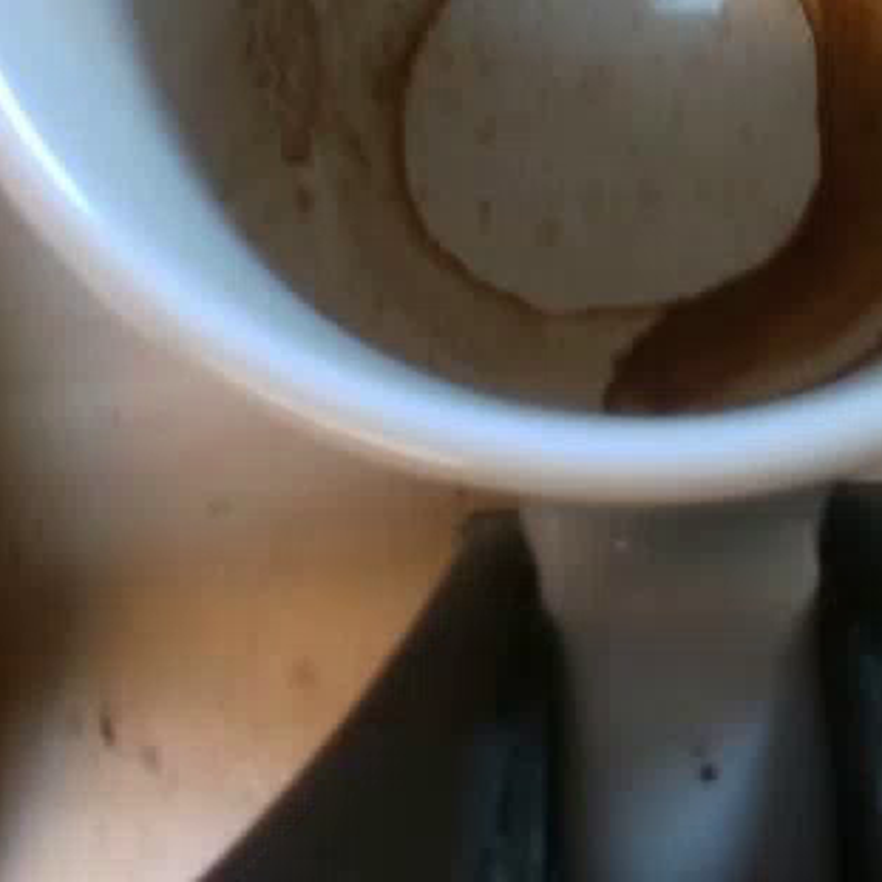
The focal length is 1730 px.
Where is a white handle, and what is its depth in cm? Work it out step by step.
Location: (679, 605)
Opposite edges: (570, 692), (816, 686)
Apparent size = √((816 − 570)² + (692 − 686)²) = 246 px
Real size ≈ 1.4 cm
Distance = focal length × real size ÷ apparent size = 1730 × 1.4 ÷ 246 = 9.8 cm
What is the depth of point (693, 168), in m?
0.174
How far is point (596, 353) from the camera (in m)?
0.169
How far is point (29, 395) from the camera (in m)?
0.181
